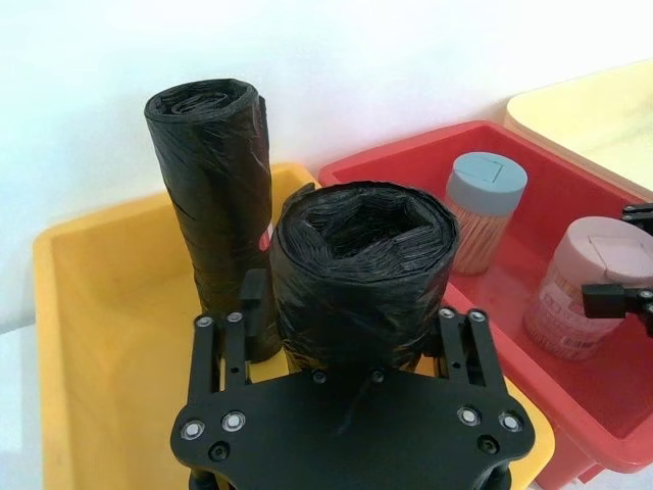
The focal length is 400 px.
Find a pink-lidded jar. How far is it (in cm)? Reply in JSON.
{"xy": [602, 250], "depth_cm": 22.2}
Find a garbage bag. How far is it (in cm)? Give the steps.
Pixel: (348, 227)
Endpoints: (363, 182), (365, 366)
Apparent size = sqrt((365 - 363)^2 + (366 - 182)^2) = 184 px
Real size: about 5.9 cm
Depth = focal length * real size / apparent size = 400 * 5.9 / 184 = 12.8 cm
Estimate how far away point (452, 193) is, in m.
0.288
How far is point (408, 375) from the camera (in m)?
0.118
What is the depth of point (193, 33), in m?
0.219
